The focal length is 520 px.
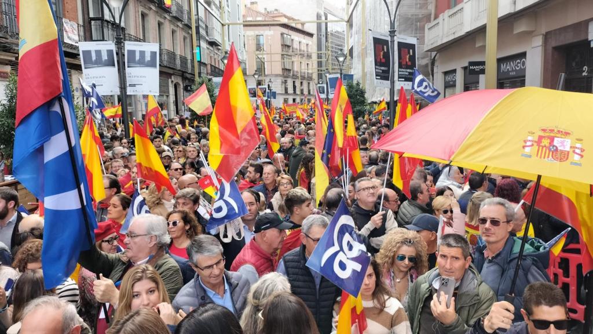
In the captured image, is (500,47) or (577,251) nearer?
(577,251)

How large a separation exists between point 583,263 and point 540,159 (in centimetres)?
118

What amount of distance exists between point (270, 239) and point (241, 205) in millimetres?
946

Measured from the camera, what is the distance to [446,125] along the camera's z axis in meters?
3.15

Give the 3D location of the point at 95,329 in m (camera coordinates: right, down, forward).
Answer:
(-1.44, 1.17, 3.71)

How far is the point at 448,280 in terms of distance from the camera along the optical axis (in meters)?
3.07

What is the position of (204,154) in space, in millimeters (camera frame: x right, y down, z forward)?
(-1883, -255, 10586)

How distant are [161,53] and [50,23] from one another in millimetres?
30352

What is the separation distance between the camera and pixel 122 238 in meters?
5.42

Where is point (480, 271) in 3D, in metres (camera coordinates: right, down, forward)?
(1.40, 0.79, 3.92)

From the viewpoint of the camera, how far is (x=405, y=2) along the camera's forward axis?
2566 cm

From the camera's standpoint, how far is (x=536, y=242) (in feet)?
12.9

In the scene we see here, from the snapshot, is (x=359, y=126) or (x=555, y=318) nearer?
(x=555, y=318)

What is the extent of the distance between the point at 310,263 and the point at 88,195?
1505 mm

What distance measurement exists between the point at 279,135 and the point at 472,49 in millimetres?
10609

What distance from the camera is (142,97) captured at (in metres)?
25.1

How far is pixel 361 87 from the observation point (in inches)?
1177

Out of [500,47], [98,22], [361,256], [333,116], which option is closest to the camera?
[361,256]

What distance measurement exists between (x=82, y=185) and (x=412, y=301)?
2.36m

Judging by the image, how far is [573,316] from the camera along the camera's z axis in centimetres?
373

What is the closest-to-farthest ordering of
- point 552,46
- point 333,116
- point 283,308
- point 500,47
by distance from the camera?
point 283,308 < point 333,116 < point 552,46 < point 500,47

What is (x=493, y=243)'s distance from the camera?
3709mm

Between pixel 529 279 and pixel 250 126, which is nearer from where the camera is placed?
pixel 529 279
